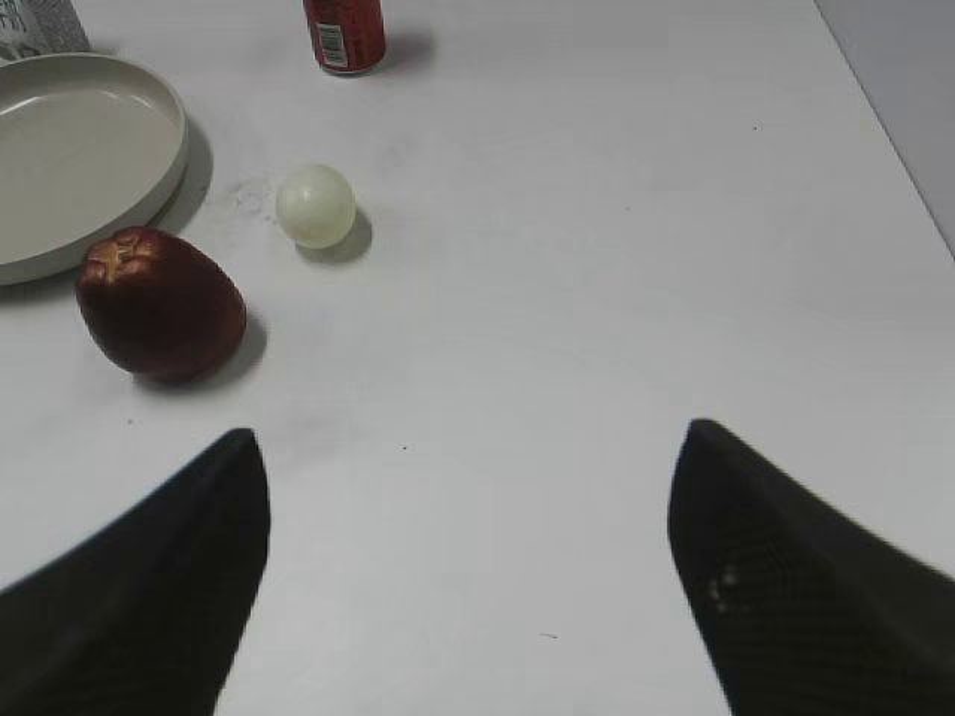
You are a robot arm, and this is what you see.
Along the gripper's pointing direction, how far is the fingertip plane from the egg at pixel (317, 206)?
30.5 cm

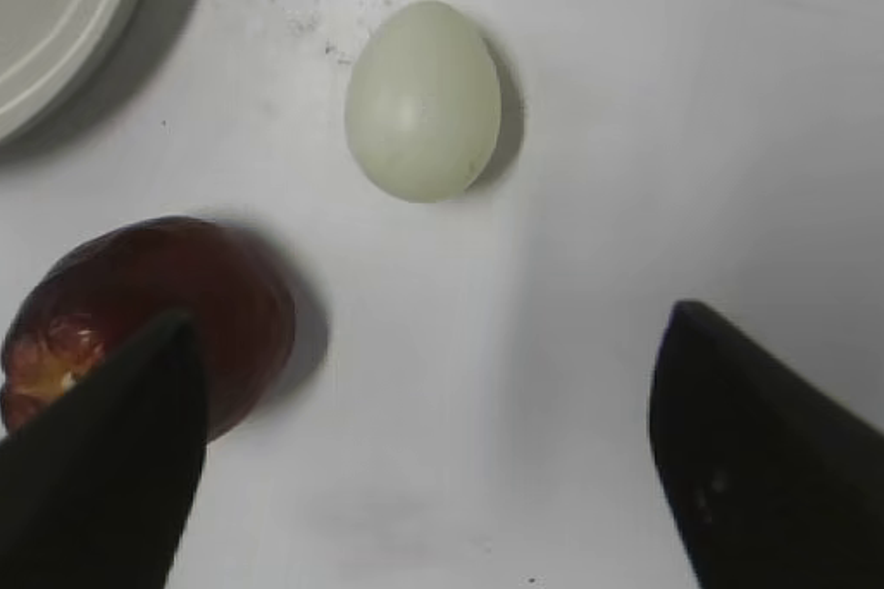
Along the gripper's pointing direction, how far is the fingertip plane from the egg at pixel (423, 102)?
12.4 cm

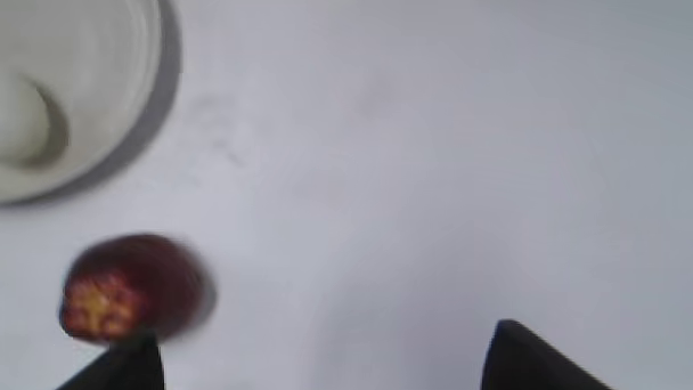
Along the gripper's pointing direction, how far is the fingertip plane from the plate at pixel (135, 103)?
25.2 cm

